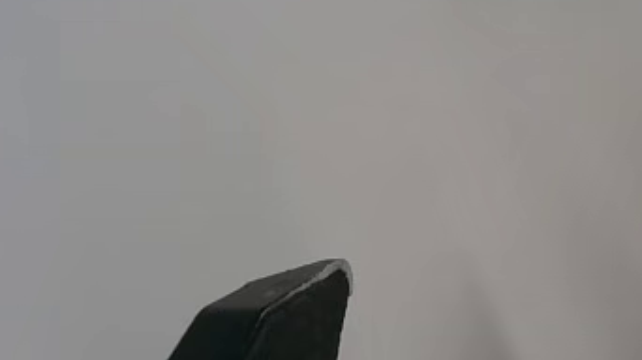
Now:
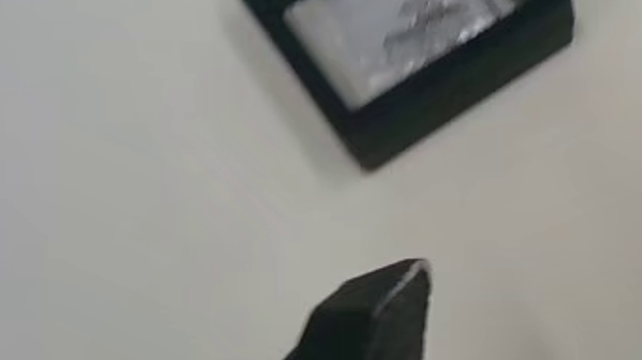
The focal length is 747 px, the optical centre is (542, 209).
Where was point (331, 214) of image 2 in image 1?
[508, 12]
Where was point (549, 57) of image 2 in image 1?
out of view
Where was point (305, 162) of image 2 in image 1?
out of view
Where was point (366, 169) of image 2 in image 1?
out of view
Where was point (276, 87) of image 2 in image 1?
out of view
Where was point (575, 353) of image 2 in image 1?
out of view
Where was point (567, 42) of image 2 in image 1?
out of view
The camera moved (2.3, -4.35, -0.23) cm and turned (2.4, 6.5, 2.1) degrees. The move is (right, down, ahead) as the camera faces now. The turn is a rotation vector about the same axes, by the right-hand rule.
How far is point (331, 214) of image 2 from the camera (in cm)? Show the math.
In image 1: (508, 12)
Lens distortion: small
Corrected for the turn = (508, 12) rotated by (-2.4, -6.5, -2.1) degrees = (416, 46)
Disparity in y = 46 - 214 = -168 px
Pixels from centre = 46 - 209 = -163 px
Depth = (focal length × move down - pixels from centre × move ahead) / disparity = (747 × (-4.35) - (-163) × (-0.23)) / (-168) = (-3249.45 - 37.49) / (-168) = -3286.94 / (-168) = 19.6 cm
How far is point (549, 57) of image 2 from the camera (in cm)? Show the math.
In image 1: out of view, so can't triangulate
Depth by eye ≈ 20.4 cm
